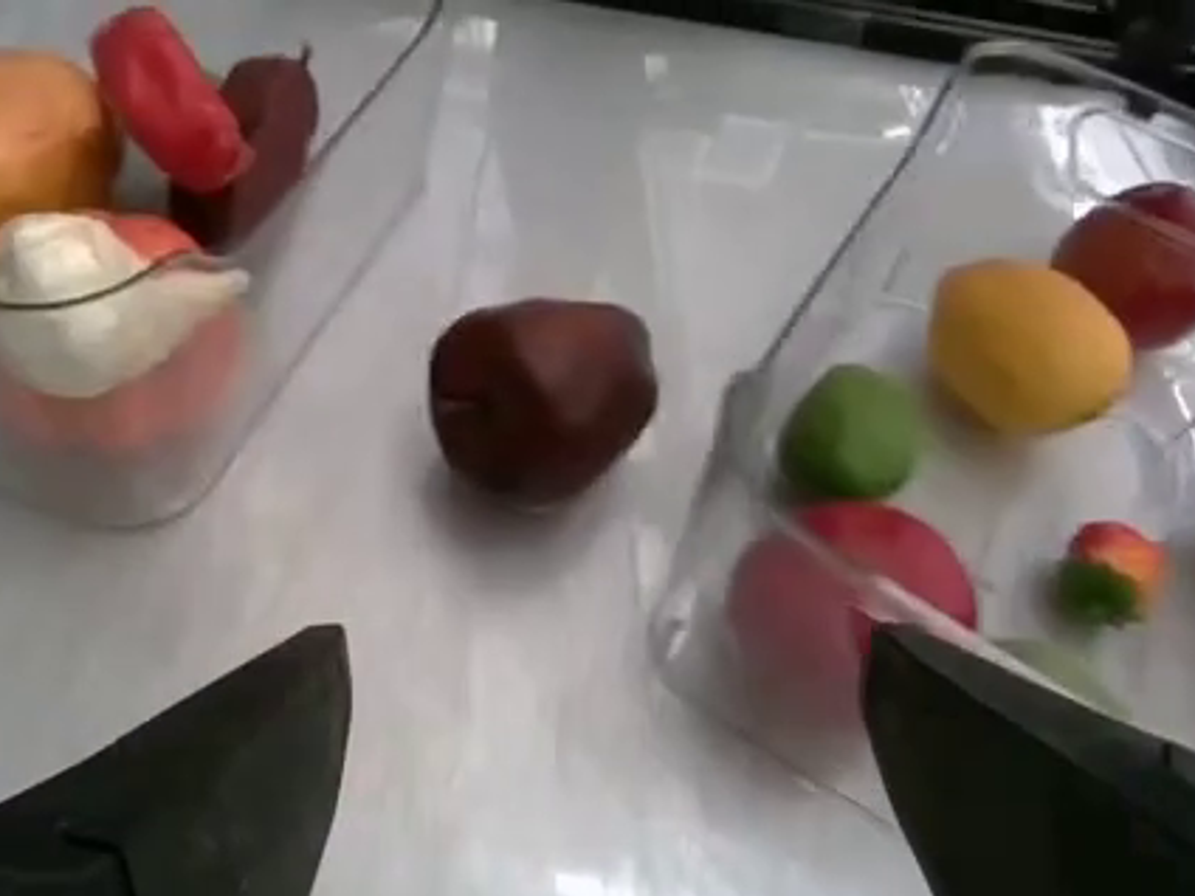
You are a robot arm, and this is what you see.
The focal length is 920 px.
How broad is the green lime located at <852, 435>? -> 0.045 metres.
Measure the red pepper located at <162, 97> to the yellow lemon located at <1027, 336>, straight line. -> 0.308 metres.
I need to know which of the yellow lemon located at <1027, 336> and the green lime located at <852, 435> is farther from the camera. -> The yellow lemon.
Edge to edge, how wide is the yellow lemon located at <1027, 336>? -> 0.074 metres.
Estimate how far from the lens the red pepper located at <162, 97> is. -> 0.298 metres.
